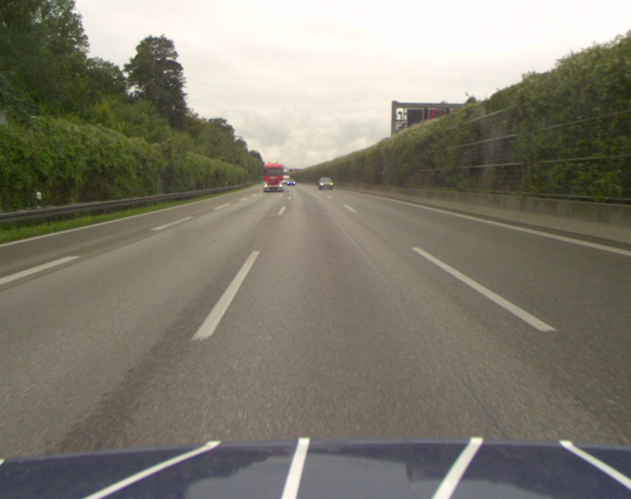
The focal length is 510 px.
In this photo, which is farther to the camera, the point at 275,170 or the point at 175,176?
the point at 275,170

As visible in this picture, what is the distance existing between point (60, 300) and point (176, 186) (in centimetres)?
3706

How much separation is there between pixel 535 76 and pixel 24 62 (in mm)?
20817

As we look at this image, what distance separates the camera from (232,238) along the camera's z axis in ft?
47.7

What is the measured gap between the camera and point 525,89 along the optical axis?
671 inches

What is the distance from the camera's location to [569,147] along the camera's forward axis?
1416cm

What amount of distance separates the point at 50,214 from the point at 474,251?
47.6ft

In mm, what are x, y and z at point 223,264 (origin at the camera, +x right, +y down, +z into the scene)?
(-1826, 256, 10182)

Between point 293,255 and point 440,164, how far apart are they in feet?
57.6

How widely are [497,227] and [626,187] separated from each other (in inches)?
177

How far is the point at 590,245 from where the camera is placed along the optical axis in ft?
38.3

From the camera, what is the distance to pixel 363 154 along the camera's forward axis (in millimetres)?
55838

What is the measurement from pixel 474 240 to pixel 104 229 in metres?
13.0

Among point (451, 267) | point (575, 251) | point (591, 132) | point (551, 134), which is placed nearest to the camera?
point (451, 267)

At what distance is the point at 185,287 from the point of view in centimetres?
828

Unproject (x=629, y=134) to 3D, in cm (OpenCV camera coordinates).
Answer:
(708, -263, 1142)

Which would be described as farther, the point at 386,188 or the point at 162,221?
the point at 386,188

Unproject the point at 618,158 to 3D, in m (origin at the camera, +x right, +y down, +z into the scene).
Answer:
(7.00, -2.14, 11.78)

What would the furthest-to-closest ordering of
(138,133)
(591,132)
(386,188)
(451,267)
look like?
(386,188)
(138,133)
(591,132)
(451,267)

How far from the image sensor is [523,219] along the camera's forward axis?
15.5 metres

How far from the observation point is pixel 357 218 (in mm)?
20458

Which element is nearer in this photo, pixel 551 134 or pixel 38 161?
pixel 551 134

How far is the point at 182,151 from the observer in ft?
151
